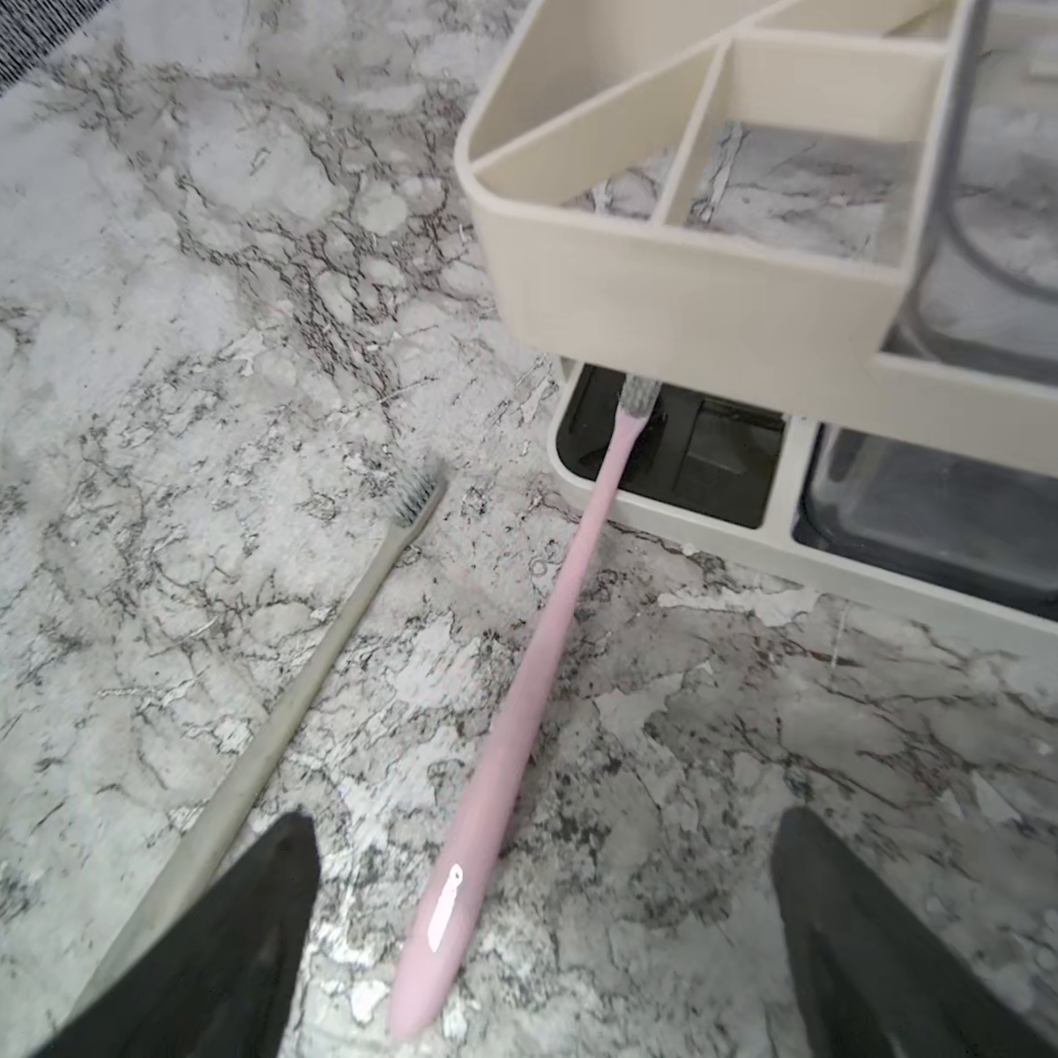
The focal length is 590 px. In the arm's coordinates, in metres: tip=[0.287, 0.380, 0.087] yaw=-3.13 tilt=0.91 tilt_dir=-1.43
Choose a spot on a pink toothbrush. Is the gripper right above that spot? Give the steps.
Pink toothbrush: pixel (448, 912)
Spot straight below the gripper: (595, 835)
Error right in the image ≈ -0.039 m
Error up in the image ≈ -0.018 m
Image right, in the arm's axes = (cos(yaw), sin(yaw)) = (cos(-3.13), sin(-3.13)) = (-1.000, -0.012)
Image up, in the arm's axes = (-sin(yaw), cos(yaw)) = (0.012, -1.000)
Move = error right · image right + error up · image up = -0.039 · (-1.000, -0.012) + (-0.018) · (0.012, -1.000) = (0.039, 0.018) m
Goal = tip + move = (0.287, 0.380) + (0.039, 0.018) = (0.326, 0.398) m
Distance to move = √(0.039² + 0.018²) = 0.043 m
Lined up (within 0.02 m)? 0.043 ≥ 0.02, so no
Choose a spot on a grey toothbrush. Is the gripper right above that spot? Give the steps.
Grey toothbrush: pixel (201, 850)
Spot straight below the gripper: (595, 835)
Error right in the image ≈ -0.115 m
Error up in the image ≈ -0.006 m
Image right, in the arm's axes = (cos(yaw), sin(yaw)) = (cos(-3.13), sin(-3.13)) = (-1.000, -0.012)
Image up, in the arm's axes = (-sin(yaw), cos(yaw)) = (0.012, -1.000)
Move = error right · image right + error up · image up = -0.115 · (-1.000, -0.012) + (-0.006) · (0.012, -1.000) = (0.115, 0.007) m
Goal = tip + move = (0.287, 0.380) + (0.115, 0.007) = (0.402, 0.387) m
Distance to move = √(0.115² + 0.007²) = 0.115 m
Lined up (within 0.02 m)? 0.115 ≥ 0.02, so no
